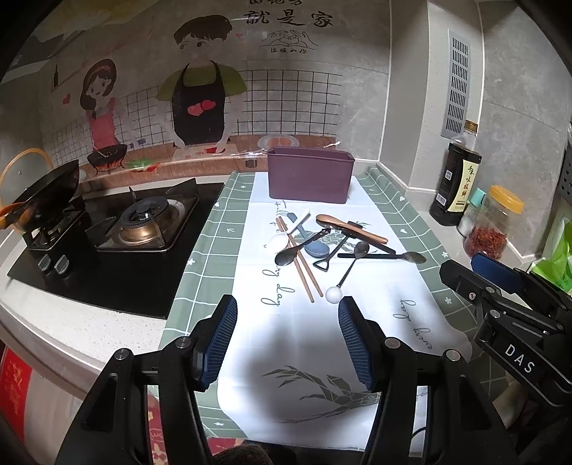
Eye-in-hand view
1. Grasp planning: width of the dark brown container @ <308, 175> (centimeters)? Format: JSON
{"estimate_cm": 18.0}
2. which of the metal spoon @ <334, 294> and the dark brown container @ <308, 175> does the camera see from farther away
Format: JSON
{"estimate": "dark brown container"}
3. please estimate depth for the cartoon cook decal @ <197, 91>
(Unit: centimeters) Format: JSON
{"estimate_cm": 47.2}
